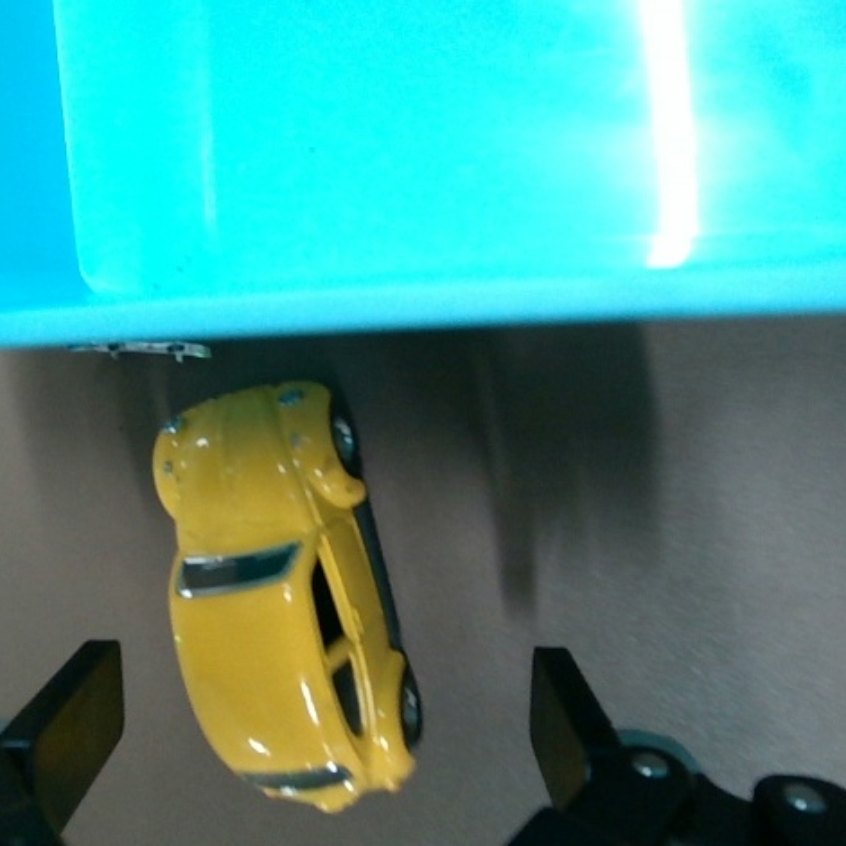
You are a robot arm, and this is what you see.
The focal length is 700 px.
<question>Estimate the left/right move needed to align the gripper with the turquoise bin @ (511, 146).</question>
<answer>Best guess: 4.1 centimetres right.</answer>
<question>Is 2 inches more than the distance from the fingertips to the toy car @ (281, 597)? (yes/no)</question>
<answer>Yes</answer>
